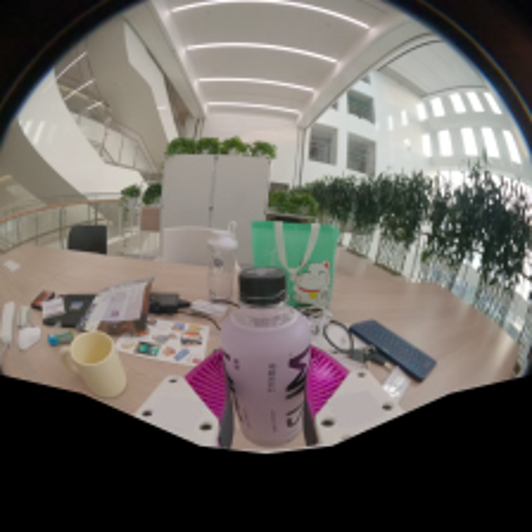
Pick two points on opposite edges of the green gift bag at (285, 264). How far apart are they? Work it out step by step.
Real size ≈ 24.7 cm
Edge pixels: (253, 263), (334, 267)
Size in the image = √((334 - 253)² + (267 - 263)²) = 81 px
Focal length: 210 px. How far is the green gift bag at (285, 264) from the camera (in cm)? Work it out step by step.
Depth = focal length · real size / size in the image = 210 · 24.7 / 81 = 64.0 cm
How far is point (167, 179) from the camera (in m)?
2.49
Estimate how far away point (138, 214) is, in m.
2.88
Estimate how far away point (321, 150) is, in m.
5.96
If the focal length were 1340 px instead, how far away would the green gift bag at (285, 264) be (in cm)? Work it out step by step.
Depth = focal length · real size / size in the image = 1340 · 24.7 / 81 = 408.6 cm
